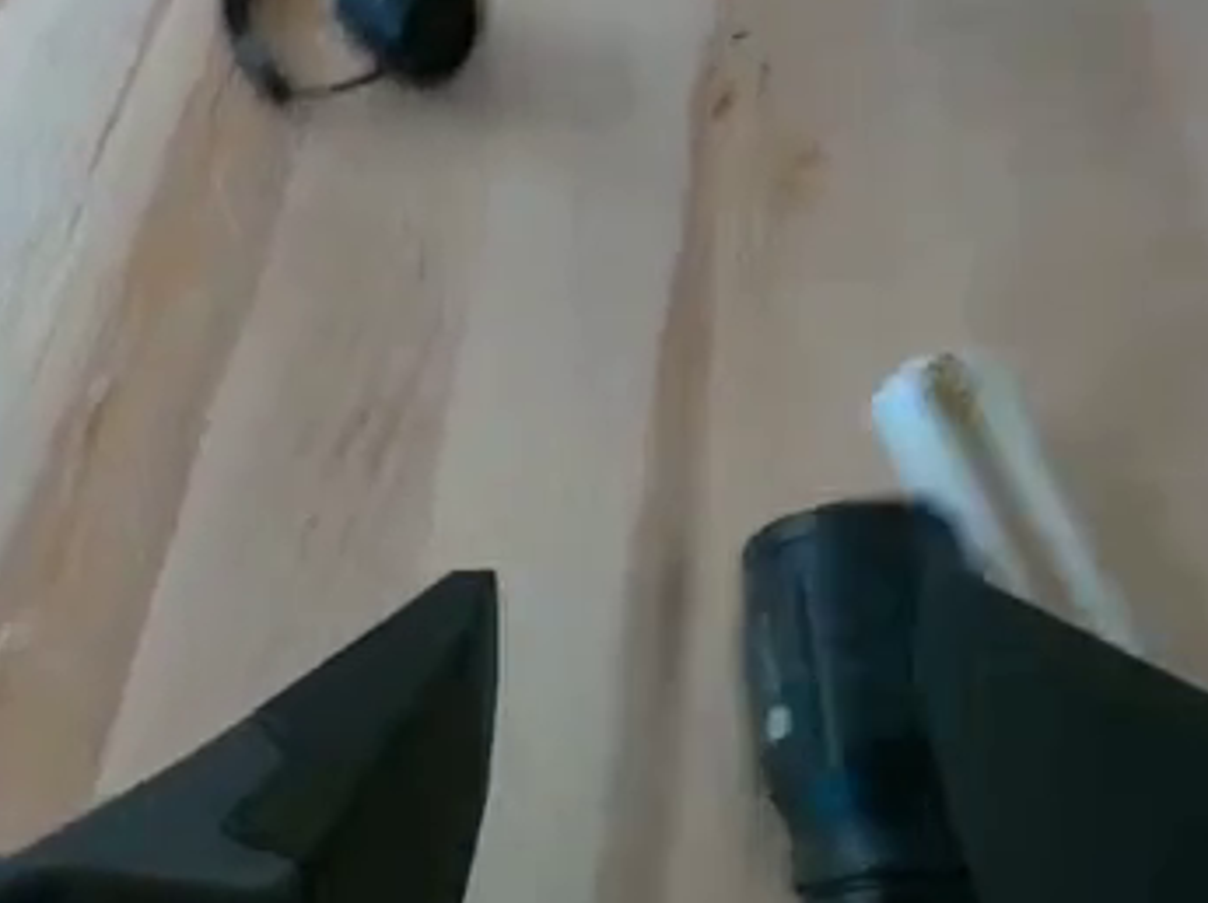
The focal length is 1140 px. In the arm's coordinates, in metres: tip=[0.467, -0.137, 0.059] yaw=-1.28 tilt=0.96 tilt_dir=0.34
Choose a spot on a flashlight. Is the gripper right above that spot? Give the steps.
Flashlight: pixel (845, 726)
Going straight down, the gripper lands at: (706, 810)
Offset right in the picture ≈ 0.018 m
Offset up in the picture ≈ 0.005 m
Picture right, in the arm's axes = (cos(yaw), sin(yaw)) = (cos(-1.28), sin(-1.28)) = (0.287, -0.958)
Picture up, in the arm's axes = (-sin(yaw), cos(yaw)) = (0.958, 0.287)
Move = offset right × picture right + offset up × picture up = 0.018 × (0.287, -0.958) + 0.005 × (0.958, 0.287) = (0.010, -0.016) m
New position = tip + move = (0.467, -0.137) + (0.010, -0.016) = (0.477, -0.153) m
Distance to move = √(0.010² + (-0.016)²) = 0.019 m
Lined up (within 0.02 m)? 0.019 < 0.02, so yes
